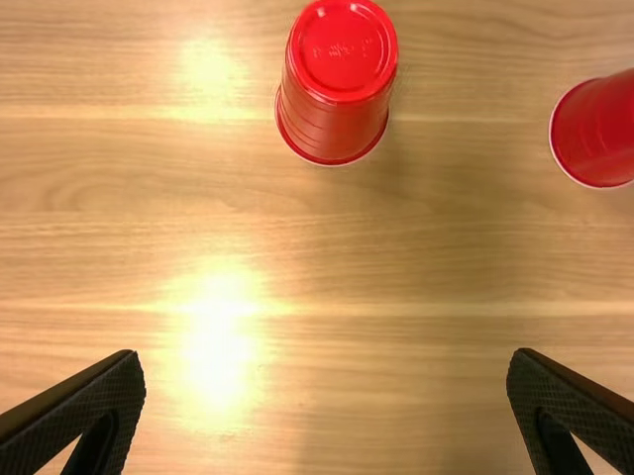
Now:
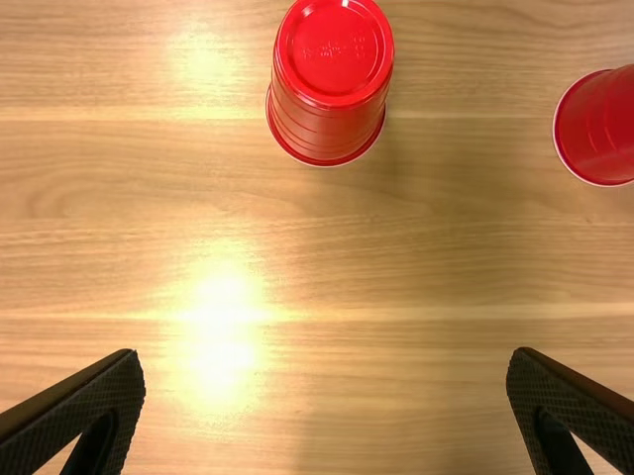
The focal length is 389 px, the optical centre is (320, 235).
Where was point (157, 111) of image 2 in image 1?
[171, 110]
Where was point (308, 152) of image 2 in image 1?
[315, 151]
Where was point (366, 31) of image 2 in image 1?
[372, 33]
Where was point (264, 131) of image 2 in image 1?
[273, 131]
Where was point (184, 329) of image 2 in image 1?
[191, 321]
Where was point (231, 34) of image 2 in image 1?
[243, 39]
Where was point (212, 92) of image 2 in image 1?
[224, 94]
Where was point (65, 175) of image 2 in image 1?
[82, 170]
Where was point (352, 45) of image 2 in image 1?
[359, 46]
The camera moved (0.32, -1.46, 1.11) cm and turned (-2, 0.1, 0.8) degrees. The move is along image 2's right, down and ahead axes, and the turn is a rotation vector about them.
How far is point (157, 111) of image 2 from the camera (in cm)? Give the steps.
Match in image 1: (171, 110)
Lens distortion: small
With the camera's turn undone = (171, 110) rotated by (2, -0.1, -0.8) degrees = (167, 97)
Disparity in y = 97 - 111 = -14 px
Pixels from centre = 97 - 235 = -138 px
Depth = (focal length · move down - pixels from centre · move ahead) / disparity = (389 · (-1.46) - (-138) · 1.11) / (-14) = (-567.94 - (-153.18)) / (-14) = -414.76 / (-14) = 29.6 cm
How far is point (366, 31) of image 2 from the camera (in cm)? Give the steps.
Match in image 1: (372, 33)
Lens distortion: small
With the camera's turn undone = (372, 33) rotated by (2, -0.1, -0.8) degrees = (369, 15)
Disparity in y = 15 - 31 = -16 px
Pixels from centre = 15 - 235 = -220 px
Depth = (focal length · move down - pixels from centre · move ahead) / disparity = (389 · (-1.46) - (-220) · 1.11) / (-16) = (-567.94 - (-244.2)) / (-16) = -323.74 / (-16) = 20.2 cm
